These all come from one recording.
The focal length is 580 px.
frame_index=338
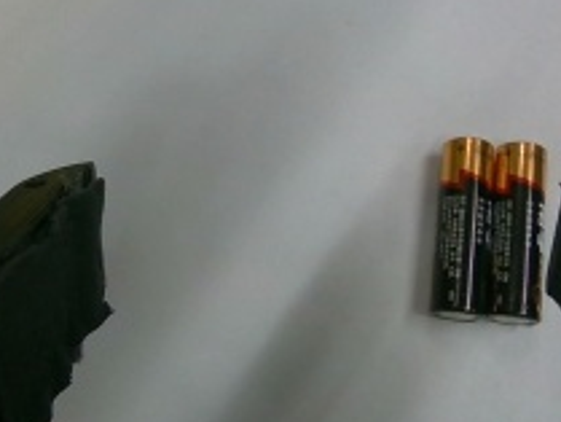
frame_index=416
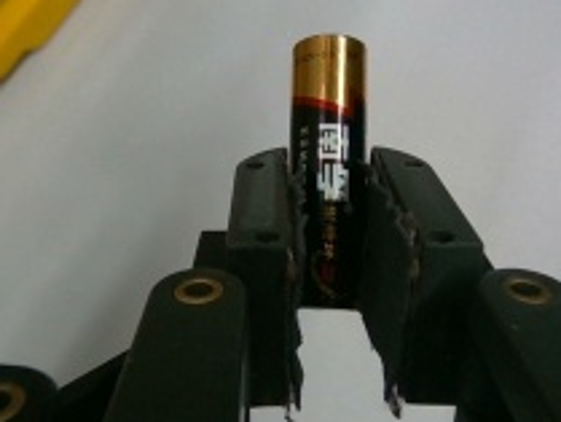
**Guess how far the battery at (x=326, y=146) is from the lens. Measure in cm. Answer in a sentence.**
The camera is 9.1 centimeters from the battery at (x=326, y=146).

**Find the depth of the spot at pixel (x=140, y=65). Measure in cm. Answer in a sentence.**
The depth is 26.3 centimeters.

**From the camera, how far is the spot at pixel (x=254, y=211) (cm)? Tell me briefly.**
Close to 8.1 centimeters.

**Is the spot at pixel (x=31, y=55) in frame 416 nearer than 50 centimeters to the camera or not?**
Yes

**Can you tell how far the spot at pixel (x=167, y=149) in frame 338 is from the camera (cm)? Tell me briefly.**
17.4 centimeters or so.

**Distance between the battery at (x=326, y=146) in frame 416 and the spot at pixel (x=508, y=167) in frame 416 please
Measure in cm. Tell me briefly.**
Around 18.5 centimeters, point to point.

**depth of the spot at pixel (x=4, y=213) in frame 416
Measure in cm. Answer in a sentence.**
The camera is 23.7 centimeters from the spot at pixel (x=4, y=213) in frame 416.

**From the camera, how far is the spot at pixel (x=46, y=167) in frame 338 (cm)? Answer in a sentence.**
The camera is 17.2 centimeters from the spot at pixel (x=46, y=167) in frame 338.

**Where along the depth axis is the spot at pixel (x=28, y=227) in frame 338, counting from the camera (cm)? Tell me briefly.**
About 7.8 centimeters.

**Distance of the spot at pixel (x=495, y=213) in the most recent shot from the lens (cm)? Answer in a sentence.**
It's roughly 24.4 centimeters from the lens.

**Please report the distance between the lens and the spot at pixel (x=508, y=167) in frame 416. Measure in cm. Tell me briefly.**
Maybe 25.1 centimeters.

